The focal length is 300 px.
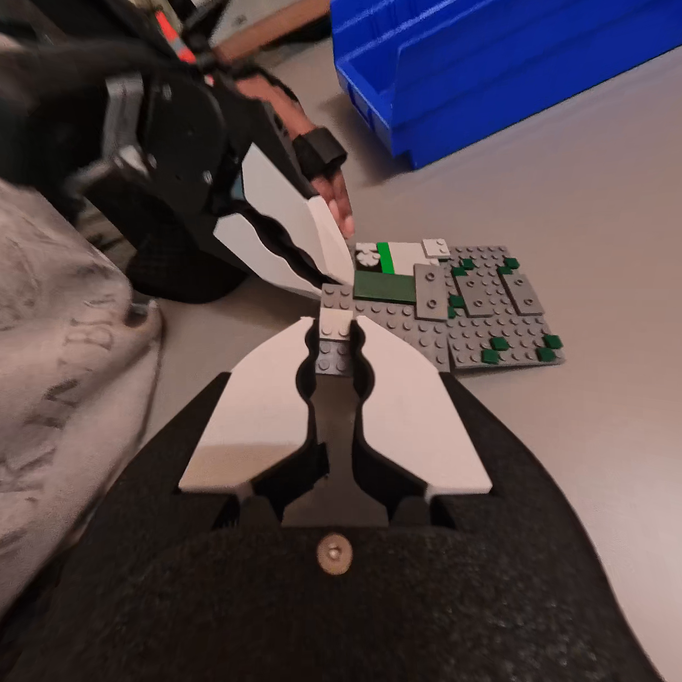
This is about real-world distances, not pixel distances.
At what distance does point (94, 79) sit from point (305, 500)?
0.23 metres

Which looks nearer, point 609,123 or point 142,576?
point 142,576

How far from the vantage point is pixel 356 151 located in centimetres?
35.4

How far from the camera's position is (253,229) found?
18.2 cm

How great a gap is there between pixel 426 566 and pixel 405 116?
0.999 ft

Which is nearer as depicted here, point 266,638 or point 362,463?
point 266,638

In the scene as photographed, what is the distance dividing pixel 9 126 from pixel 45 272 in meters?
0.16

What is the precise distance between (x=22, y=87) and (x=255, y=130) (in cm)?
8.6

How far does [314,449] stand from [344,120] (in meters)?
0.45

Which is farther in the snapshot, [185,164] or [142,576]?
[185,164]

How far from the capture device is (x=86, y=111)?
0.13m

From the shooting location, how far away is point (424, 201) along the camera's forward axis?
0.907 feet

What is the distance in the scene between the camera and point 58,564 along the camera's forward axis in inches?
7.45

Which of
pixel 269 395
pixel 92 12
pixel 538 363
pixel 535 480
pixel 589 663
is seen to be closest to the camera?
pixel 589 663

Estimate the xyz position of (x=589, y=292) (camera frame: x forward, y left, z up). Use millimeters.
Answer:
(192, -155, 30)

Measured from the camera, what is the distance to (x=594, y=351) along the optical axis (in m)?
0.17

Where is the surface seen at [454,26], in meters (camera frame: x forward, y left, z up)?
(0.210, -0.078, 0.216)

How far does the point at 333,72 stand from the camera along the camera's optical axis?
0.49 m

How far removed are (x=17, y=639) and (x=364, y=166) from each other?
453 millimetres

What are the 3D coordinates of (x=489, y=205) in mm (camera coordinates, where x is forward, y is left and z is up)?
(252, -122, 111)

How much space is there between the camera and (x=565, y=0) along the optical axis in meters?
0.22

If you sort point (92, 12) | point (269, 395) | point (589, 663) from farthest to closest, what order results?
1. point (92, 12)
2. point (269, 395)
3. point (589, 663)

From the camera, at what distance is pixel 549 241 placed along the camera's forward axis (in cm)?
21.8
